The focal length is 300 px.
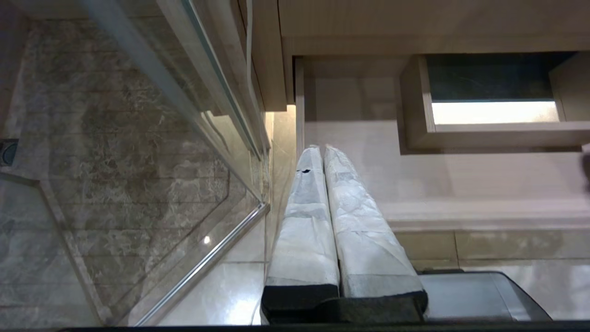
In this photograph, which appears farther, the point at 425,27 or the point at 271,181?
the point at 271,181

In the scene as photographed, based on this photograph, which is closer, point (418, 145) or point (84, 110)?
point (418, 145)

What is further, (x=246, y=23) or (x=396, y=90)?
(x=396, y=90)

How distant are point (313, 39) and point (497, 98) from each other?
50.1 centimetres

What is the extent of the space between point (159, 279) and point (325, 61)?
70.2 cm

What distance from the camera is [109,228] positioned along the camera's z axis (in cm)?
84.0

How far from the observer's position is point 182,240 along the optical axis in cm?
83.3

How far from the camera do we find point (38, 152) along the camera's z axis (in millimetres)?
897

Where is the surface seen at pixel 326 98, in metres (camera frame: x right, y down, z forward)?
(0.078, -0.163, 0.706)

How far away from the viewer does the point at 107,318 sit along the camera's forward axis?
2.554ft

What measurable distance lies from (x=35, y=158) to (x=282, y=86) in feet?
2.60

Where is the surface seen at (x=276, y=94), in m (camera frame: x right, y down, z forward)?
(-0.038, -0.167, 0.679)

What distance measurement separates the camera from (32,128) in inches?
36.16

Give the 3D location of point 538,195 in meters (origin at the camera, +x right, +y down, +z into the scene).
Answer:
(0.549, 0.061, 0.664)

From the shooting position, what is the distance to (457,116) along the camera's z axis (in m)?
0.71

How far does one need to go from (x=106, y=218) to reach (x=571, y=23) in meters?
1.11

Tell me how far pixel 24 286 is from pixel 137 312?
321 mm

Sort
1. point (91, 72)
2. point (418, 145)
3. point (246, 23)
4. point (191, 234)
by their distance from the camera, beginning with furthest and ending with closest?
point (91, 72), point (191, 234), point (418, 145), point (246, 23)

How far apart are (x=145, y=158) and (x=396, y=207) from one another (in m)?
0.71

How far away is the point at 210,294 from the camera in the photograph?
0.81 m

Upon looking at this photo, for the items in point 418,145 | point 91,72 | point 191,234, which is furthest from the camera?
point 91,72

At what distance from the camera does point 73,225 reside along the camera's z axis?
84.2 centimetres

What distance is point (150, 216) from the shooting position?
84.9 centimetres
